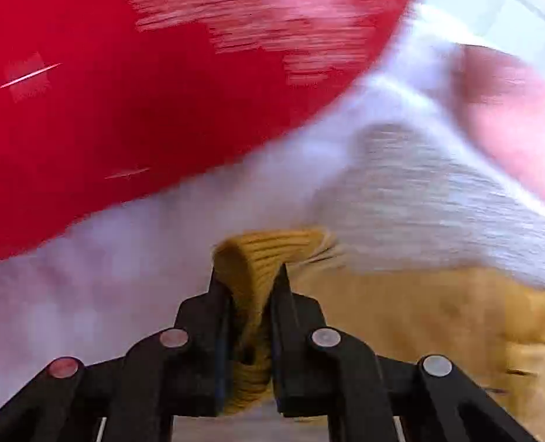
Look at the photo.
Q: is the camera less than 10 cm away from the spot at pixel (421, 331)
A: Nope.
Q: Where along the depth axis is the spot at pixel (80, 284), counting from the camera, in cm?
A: Estimated at 23.9 cm.
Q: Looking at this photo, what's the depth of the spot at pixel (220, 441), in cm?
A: It's about 20.6 cm away.
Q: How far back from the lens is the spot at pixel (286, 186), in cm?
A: About 35.5 cm from the camera.
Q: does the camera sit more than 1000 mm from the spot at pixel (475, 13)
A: Yep.
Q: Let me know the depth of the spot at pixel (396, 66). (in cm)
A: It's about 60.8 cm away.
